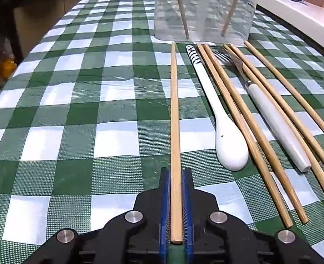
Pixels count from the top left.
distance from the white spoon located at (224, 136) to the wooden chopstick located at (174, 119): 42 mm
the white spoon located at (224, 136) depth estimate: 145 mm
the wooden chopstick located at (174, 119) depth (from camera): 167 mm
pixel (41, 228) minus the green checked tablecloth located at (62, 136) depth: -49 mm
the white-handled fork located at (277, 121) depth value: 160 mm
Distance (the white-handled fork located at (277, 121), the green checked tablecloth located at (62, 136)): 167 mm
